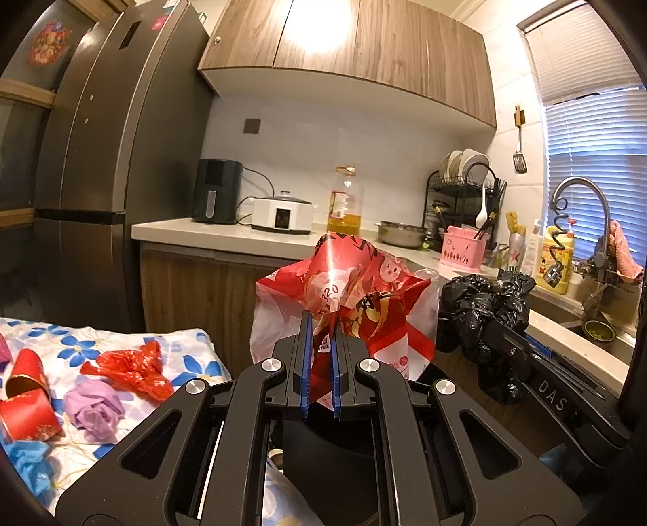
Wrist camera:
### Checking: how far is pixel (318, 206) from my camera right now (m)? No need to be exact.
It's about 1.31 m away.

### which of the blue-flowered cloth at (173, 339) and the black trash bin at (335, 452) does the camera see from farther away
The blue-flowered cloth, I'd say.

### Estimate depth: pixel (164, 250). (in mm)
It's about 747 mm away.

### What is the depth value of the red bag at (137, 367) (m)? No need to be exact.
The red bag at (137, 367) sits about 0.24 m away.

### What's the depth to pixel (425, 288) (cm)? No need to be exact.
Pixel (425, 288) sits about 16 cm away.

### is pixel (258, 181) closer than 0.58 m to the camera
No

